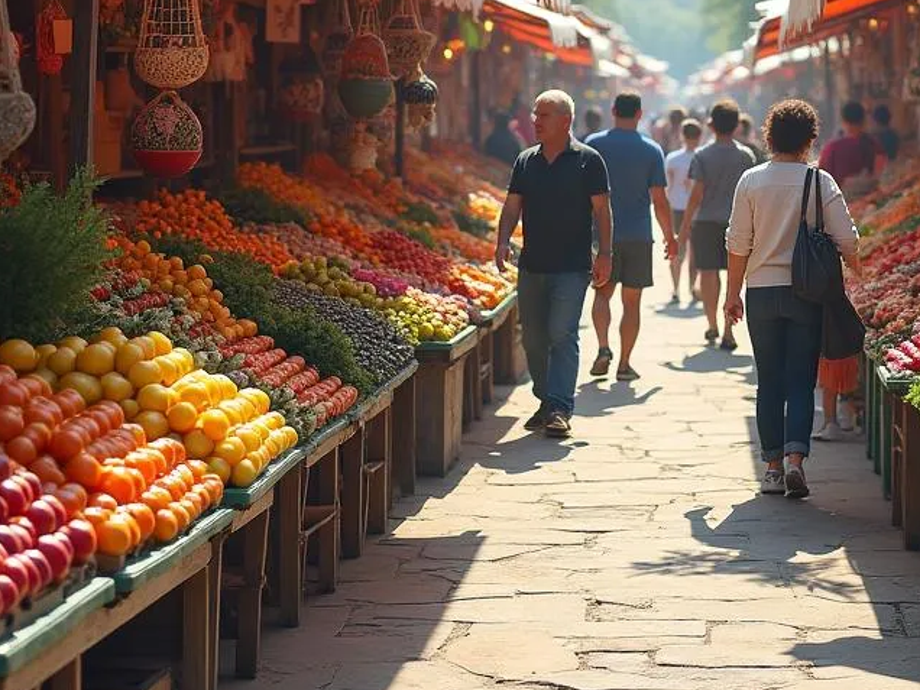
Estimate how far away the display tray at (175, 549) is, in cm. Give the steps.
Endpoints: (116, 587), (234, 513)
Physical span ≈ 37.8 cm
Apparent span = sqrt((234 - 116)^2 + (587 - 513)^2) = 139 px
Focal length ≈ 1840 px
Depth = focal length * physical span / apparent span = 1840 * 37.8 / 139 = 500.4 cm
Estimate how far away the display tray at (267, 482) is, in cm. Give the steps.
Endpoints: (225, 502), (301, 454)
Physical span ≈ 29.5 cm
Apparent span = sqrt((301 - 225)^2 + (502 - 454)^2) = 90 px
Depth = focal length * physical span / apparent span = 1840 * 29.5 / 90 = 603.1 cm
